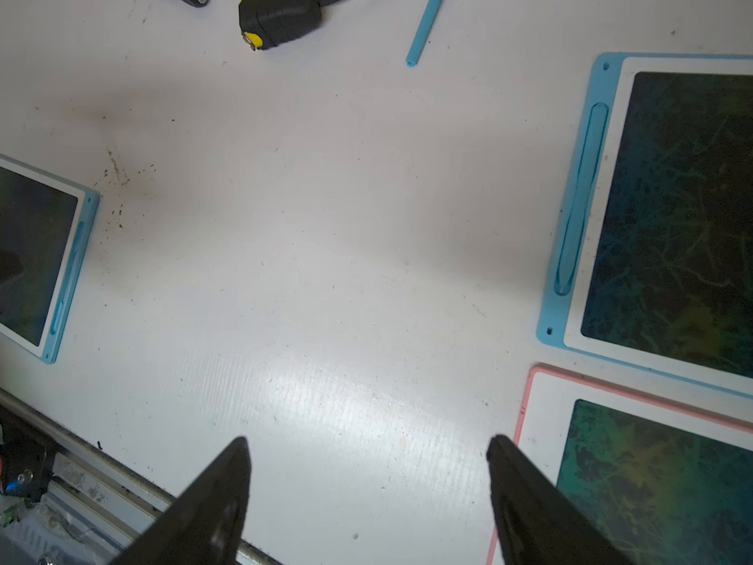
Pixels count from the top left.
axial distance tip to the pink-edged tablet seen at column 664, row 488	0.06 meters
left-right and up-down from the tool axis to the pink-edged tablet seen at column 664, row 488	0.19 meters right and 0.11 meters down
